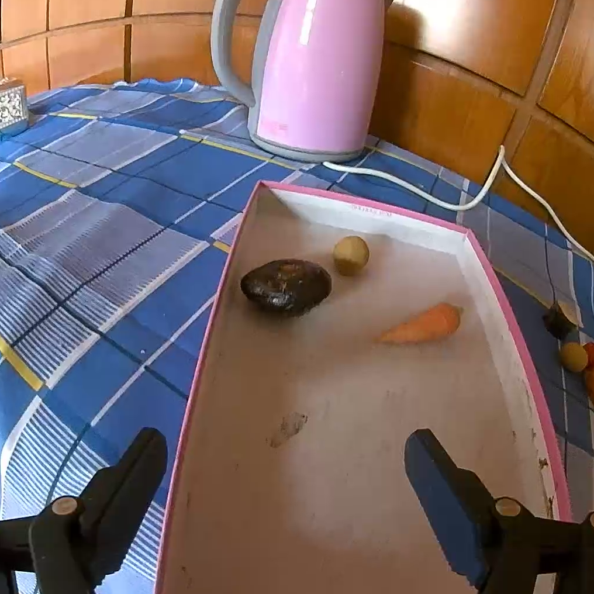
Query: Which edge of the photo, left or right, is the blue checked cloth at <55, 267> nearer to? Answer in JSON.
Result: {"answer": "left"}
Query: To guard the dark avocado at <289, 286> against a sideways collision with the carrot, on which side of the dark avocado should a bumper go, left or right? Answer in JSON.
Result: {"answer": "right"}
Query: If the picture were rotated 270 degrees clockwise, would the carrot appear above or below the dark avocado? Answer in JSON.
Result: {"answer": "above"}
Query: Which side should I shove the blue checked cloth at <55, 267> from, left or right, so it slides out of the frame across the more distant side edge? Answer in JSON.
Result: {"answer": "left"}
